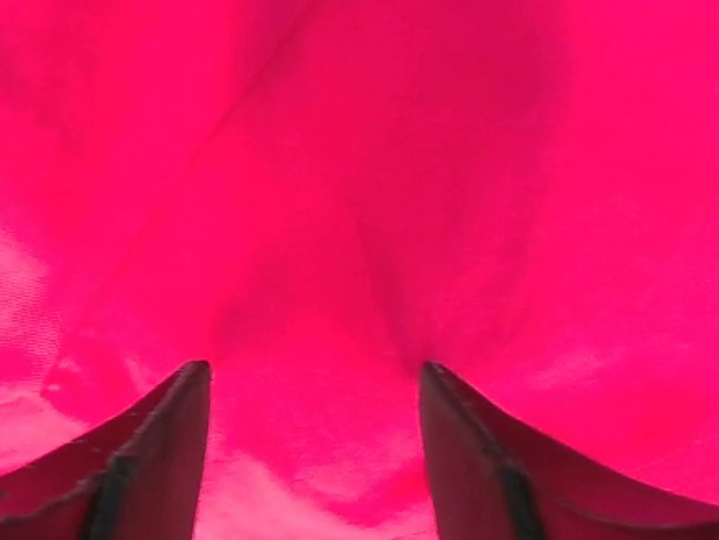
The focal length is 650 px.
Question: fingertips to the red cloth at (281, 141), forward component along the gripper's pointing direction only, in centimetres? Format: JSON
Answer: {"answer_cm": 2.7}

